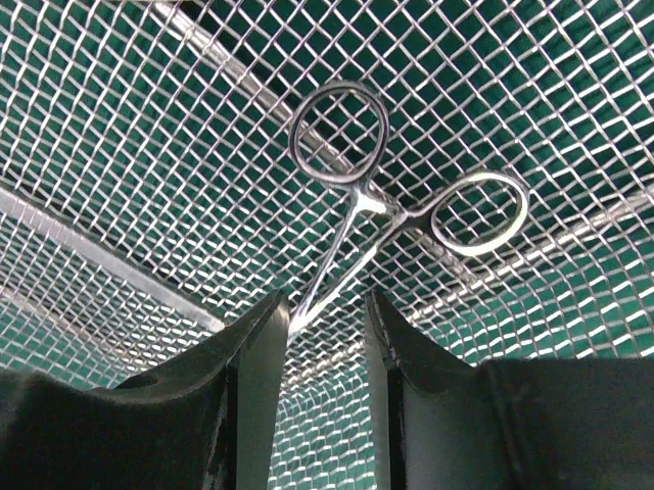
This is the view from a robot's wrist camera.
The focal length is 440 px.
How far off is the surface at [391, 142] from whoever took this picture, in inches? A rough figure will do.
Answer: 5 in
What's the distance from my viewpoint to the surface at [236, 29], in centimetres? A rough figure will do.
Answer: 10 cm
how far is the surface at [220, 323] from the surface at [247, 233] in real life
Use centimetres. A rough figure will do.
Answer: 5 cm
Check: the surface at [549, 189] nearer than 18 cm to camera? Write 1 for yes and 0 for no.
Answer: 1
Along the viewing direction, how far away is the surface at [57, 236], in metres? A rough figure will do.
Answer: 0.16 m
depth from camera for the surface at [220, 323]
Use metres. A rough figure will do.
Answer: 0.18 m
